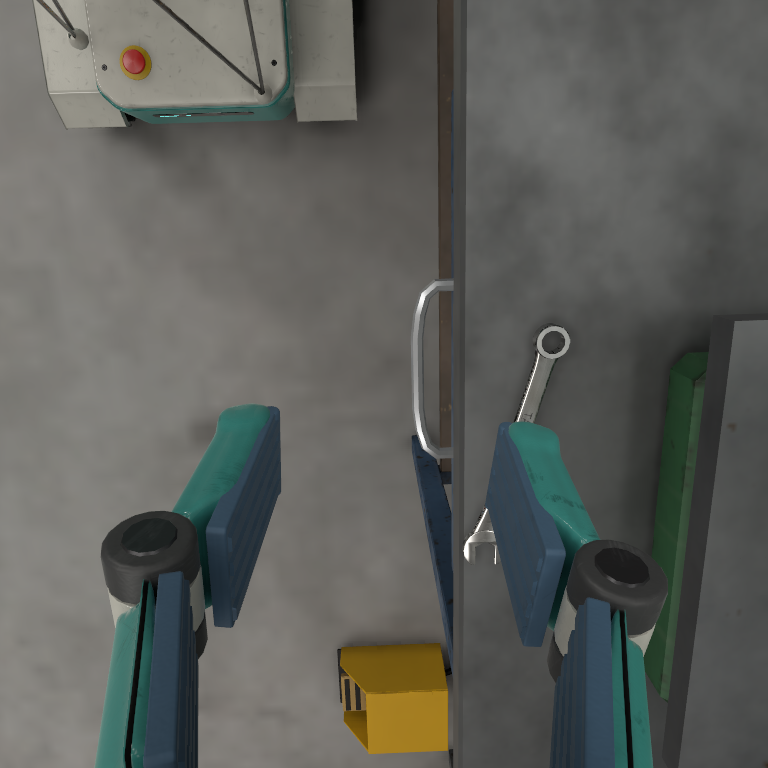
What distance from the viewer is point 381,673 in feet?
4.449

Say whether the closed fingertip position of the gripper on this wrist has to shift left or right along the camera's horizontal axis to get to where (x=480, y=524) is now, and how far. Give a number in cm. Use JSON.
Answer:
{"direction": "right", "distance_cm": 6.5}

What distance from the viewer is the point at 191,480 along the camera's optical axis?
0.114 metres

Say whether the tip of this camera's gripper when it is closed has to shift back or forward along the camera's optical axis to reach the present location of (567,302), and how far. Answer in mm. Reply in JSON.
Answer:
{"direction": "forward", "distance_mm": 236}

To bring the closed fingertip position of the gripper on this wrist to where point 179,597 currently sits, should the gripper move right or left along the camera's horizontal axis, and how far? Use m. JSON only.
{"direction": "left", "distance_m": 0.030}

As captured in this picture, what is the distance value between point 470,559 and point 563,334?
0.542 feet

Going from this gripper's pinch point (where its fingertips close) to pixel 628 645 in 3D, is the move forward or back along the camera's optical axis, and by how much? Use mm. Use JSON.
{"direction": "back", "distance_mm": 42}

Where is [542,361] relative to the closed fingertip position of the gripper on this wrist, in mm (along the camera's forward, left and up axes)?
(239, -99, 37)

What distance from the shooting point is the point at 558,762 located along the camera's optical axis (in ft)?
0.274

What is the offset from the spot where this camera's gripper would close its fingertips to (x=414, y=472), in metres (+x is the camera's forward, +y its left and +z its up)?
(1.195, -0.068, -0.174)

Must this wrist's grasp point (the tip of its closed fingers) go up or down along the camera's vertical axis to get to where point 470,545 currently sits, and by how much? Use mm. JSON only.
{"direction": "down", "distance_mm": 87}

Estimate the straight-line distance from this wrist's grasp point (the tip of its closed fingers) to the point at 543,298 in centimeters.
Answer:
26.6

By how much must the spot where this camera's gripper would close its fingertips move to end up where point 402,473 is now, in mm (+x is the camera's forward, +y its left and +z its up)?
(1195, -41, -176)

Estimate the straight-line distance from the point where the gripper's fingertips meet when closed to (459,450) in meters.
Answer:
0.269

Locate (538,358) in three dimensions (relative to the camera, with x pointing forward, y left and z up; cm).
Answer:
(37.3, -9.6, 1.6)

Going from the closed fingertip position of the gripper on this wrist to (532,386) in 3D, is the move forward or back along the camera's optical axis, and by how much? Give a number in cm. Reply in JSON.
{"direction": "forward", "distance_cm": 24.3}

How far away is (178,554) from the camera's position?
9.4cm

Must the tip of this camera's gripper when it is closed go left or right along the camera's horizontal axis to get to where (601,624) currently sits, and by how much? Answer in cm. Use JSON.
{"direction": "right", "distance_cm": 3.2}
